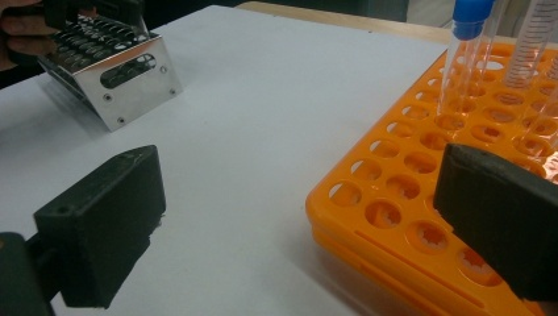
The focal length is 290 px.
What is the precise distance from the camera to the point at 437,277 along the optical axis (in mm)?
121

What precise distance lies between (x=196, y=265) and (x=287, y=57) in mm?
308

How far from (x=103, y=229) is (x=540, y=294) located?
96 millimetres

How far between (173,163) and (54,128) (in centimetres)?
19.4

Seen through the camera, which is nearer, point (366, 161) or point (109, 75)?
point (366, 161)

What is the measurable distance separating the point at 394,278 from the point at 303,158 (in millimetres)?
133

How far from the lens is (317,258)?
0.183 m

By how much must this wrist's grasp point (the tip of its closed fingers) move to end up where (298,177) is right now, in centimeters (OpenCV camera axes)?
(0.7, 0.9, 12.5)

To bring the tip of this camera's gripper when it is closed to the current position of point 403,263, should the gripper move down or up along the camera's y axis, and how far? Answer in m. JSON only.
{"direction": "down", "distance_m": 0.042}

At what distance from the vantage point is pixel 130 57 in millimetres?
309

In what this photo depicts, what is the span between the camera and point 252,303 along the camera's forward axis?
169 mm

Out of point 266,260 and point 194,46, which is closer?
point 266,260

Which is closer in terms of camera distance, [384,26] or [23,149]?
[23,149]

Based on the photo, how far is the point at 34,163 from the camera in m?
0.300

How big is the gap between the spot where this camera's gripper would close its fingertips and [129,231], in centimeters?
6.3

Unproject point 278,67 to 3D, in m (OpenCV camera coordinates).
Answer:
(0.000, -0.120, 0.383)

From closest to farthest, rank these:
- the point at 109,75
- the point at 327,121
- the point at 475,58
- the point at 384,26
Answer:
1. the point at 475,58
2. the point at 327,121
3. the point at 109,75
4. the point at 384,26

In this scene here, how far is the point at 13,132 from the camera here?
1.155 feet

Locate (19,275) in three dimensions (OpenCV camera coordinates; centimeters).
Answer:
(-4.3, 1.9, 4.7)

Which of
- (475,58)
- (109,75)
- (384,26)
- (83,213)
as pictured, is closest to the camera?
(83,213)

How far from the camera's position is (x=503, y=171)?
67 millimetres

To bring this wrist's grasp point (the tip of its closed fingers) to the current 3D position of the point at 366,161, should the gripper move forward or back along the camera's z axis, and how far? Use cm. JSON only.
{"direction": "forward", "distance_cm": 6.2}

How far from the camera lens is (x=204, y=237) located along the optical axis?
0.680 feet

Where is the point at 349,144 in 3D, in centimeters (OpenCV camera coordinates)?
(6.3, -1.2, 25.7)

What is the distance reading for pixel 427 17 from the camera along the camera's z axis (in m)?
2.123

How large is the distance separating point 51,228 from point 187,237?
16.1 cm

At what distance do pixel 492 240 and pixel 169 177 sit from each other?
24.2 cm
